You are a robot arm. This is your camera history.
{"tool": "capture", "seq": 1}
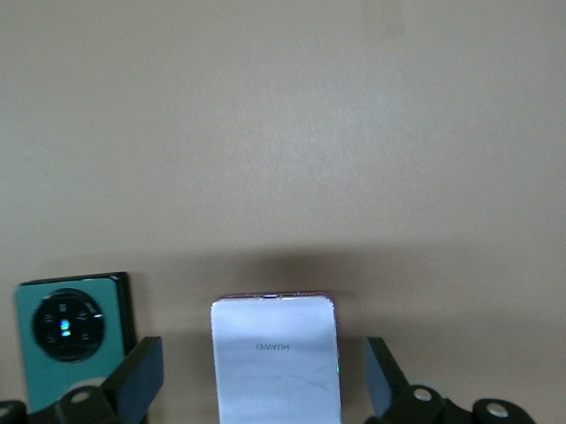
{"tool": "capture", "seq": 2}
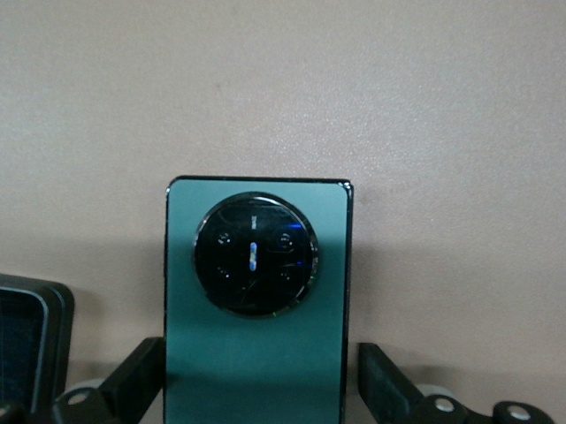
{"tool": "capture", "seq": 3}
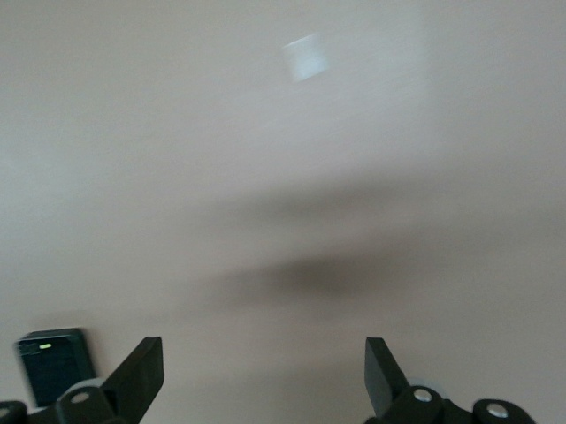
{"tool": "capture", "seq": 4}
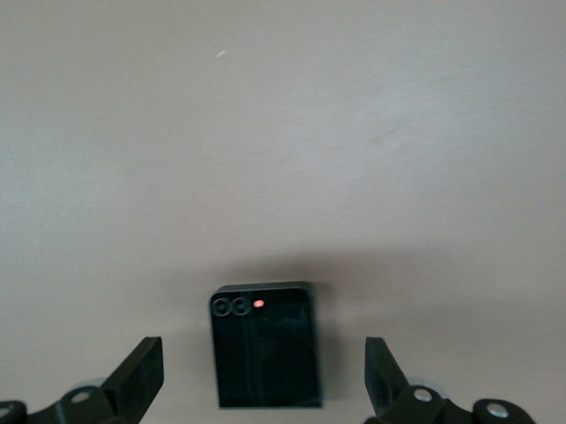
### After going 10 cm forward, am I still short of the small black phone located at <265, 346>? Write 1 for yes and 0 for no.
0

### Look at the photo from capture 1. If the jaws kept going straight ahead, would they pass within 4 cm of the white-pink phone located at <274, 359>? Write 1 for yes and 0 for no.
1

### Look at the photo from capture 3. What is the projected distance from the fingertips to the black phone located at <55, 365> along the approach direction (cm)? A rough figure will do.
19

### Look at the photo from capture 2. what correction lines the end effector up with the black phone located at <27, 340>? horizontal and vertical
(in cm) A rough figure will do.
9 to the left and 2 up

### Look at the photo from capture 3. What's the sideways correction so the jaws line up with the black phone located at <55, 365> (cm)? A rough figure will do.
24 to the left

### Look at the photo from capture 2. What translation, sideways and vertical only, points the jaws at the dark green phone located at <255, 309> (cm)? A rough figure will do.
0 to the left and 3 up

